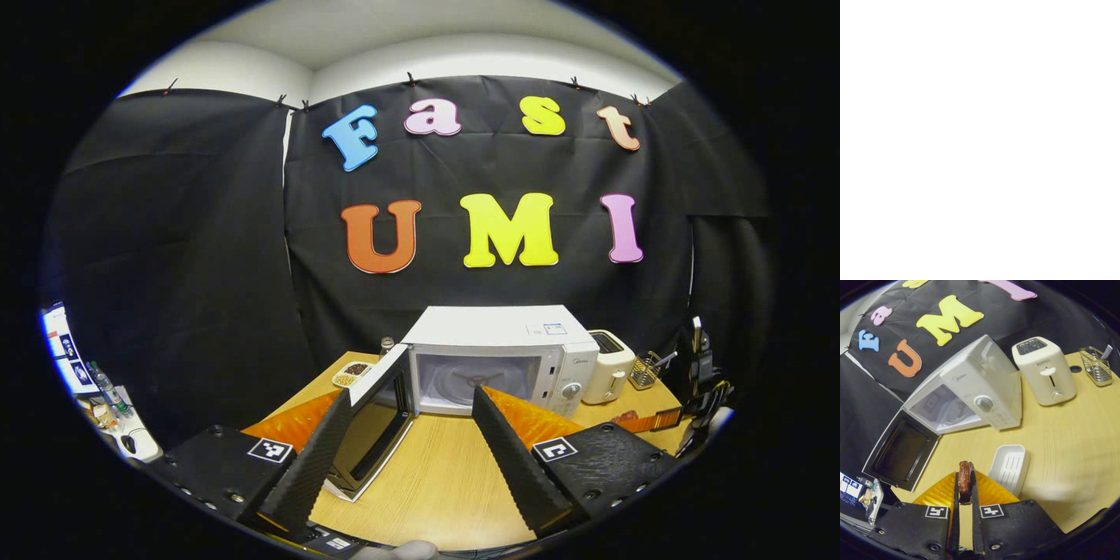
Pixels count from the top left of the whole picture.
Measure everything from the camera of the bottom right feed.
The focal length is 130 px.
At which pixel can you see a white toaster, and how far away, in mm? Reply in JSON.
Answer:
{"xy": [1045, 370], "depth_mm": 239}

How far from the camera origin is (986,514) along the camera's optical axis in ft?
0.184

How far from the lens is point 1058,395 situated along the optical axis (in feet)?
0.909

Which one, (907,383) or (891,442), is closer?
(891,442)

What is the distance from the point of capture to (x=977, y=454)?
0.382 metres

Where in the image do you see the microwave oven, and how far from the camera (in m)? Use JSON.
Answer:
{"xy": [981, 389], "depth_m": 0.259}

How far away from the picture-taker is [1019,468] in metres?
0.255

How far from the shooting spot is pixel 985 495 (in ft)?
0.282

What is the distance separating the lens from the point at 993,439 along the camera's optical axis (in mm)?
388

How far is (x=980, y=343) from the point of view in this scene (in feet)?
0.919

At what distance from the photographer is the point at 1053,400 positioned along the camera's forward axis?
0.297 metres

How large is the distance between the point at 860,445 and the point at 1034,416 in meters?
1.501

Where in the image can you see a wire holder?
(1095, 366)

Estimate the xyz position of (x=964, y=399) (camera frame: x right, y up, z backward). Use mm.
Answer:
(-36, 57, -293)

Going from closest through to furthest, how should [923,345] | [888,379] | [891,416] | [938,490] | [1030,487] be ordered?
[938,490] < [1030,487] < [923,345] < [888,379] < [891,416]

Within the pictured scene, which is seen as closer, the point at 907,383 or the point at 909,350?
the point at 909,350

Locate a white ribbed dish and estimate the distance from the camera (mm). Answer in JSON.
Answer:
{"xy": [1009, 467], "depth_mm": 276}

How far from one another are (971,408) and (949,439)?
0.287 metres

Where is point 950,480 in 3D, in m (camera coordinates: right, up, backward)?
(-0.028, -0.070, -0.111)

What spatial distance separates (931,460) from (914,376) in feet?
2.281

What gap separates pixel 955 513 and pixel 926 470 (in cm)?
50.5
